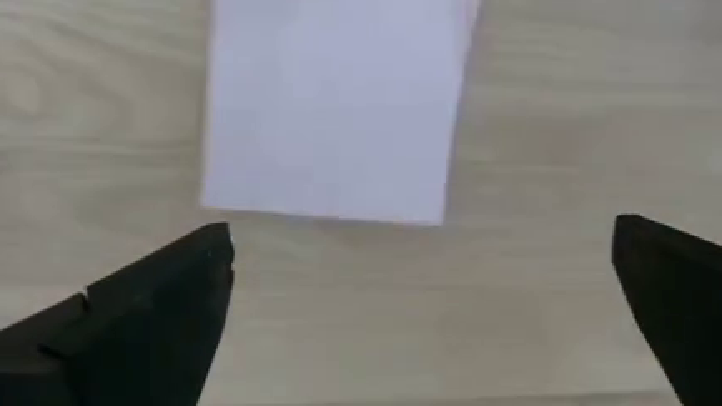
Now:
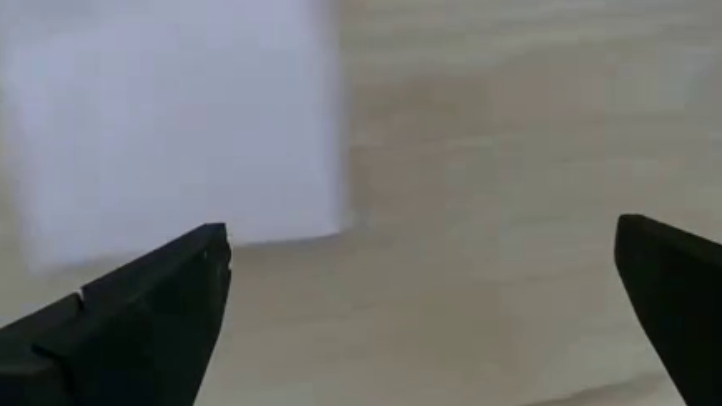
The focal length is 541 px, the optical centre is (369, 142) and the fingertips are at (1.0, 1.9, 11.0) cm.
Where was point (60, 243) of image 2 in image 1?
[221, 193]
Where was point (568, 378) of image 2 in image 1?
[584, 378]
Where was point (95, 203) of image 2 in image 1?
[254, 168]
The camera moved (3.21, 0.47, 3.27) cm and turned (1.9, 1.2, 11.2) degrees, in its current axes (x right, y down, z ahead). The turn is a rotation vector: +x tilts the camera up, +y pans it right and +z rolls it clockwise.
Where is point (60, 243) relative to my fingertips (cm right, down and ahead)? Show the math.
Match in image 1: (221, 193)
Lens distortion: small
With the camera's turn undone = (221, 193) rotated by (-1.9, -1.2, -11.2) degrees = (223, 241)
Disparity in x = 223 - 60 = 163 px
Pixels from centre = 223 - 369 = -146 px
Depth = (focal length × move right - pixels from centre × move ahead) / disparity = (541 × 3.21 - (-146) × 3.27) / 163 = (1736.61 - (-477.42)) / 163 = 2214.03 / 163 = 13.6 cm
Right of the camera = (x - centre x) × depth / focal length = (60 - 369) × 13.6 / 541 = -7.8 cm
Down from the camera = (y - centre y) × depth / focal length = (243 - 142) × 13.6 / 541 = 2.5 cm
From the fingertips = (right, down, depth) - fingertips = (-7.8, 2.5, 13.6) - (1.0, 1.9, 11.0) = (-8.8, 0.6, 2.6) cm
Between the fingers? no
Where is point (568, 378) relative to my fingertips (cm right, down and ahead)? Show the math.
Match in image 1: (584, 378)
Lens distortion: small
With the camera's turn undone = (584, 378) rotated by (-1.9, -1.2, -11.2) degrees = (617, 352)
Disparity in x = 617 - 568 = 49 px
Pixels from centre = 617 - 369 = 248 px
Depth = (focal length × move right - pixels from centre × move ahead) / disparity = (541 × 3.21 - 248 × 3.27) / 49 = (1736.61 - 810.96) / 49 = 925.65 / 49 = 18.9 cm
Right of the camera = (x - centre x) × depth / focal length = (568 - 369) × 18.9 / 541 = 7.0 cm
Down from the camera = (y - centre y) × depth / focal length = (378 - 142) × 18.9 / 541 = 8.2 cm
From the fingertips = (right, down, depth) - fingertips = (7.0, 8.2, 18.9) - (1.0, 1.9, 11.0) = (6.0, 6.3, 7.9) cm
Between the fingers? no
